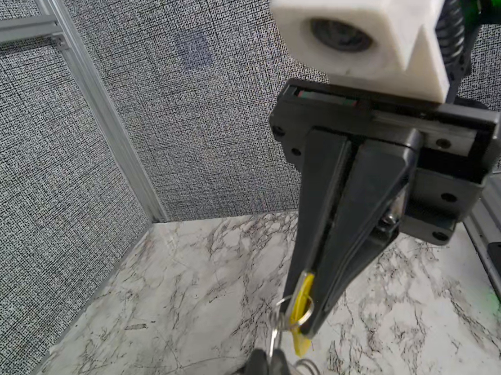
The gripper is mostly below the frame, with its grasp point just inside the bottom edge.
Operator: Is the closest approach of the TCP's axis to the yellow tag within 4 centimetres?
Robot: Yes
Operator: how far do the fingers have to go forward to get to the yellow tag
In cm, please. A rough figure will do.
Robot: 3 centimetres
